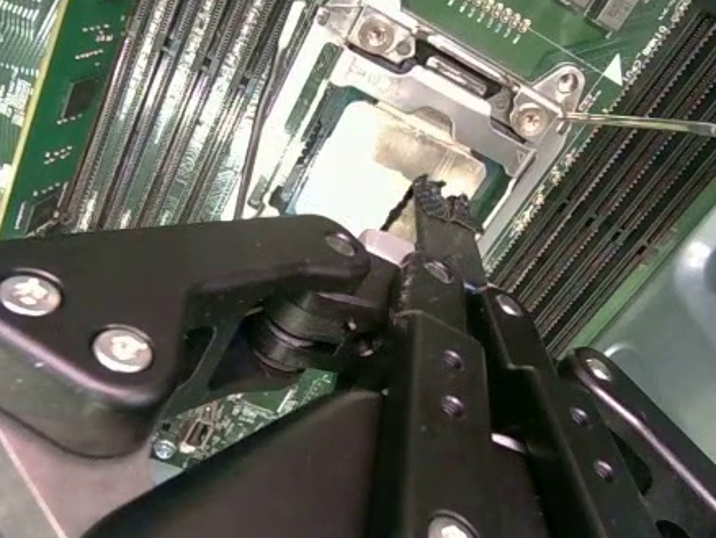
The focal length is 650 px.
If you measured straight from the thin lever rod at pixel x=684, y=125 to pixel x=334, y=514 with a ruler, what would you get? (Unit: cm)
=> About 15.5 cm apart.
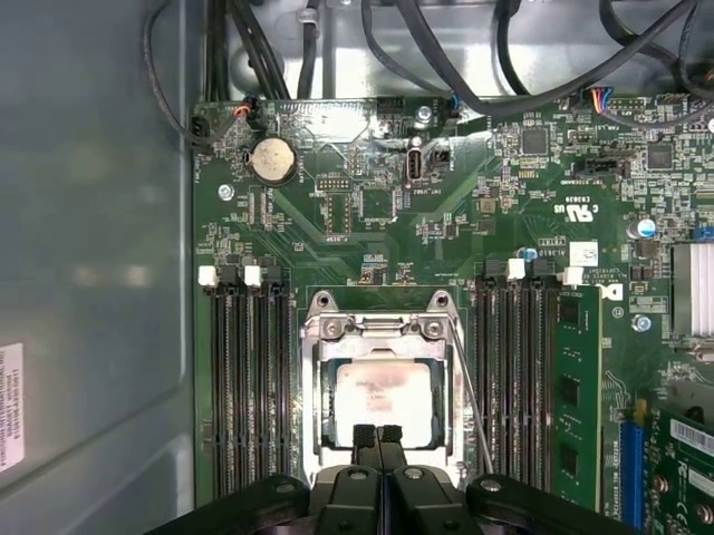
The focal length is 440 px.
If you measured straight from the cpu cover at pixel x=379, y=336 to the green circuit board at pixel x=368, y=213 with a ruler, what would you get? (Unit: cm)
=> About 5.7 cm apart.
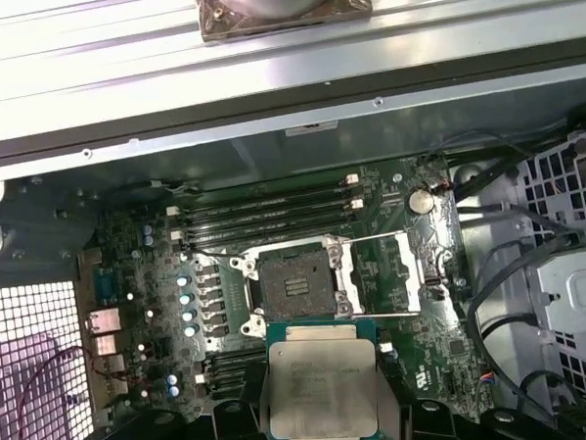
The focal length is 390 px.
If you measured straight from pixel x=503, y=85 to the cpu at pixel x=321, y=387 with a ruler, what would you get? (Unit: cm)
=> About 15.7 cm apart.
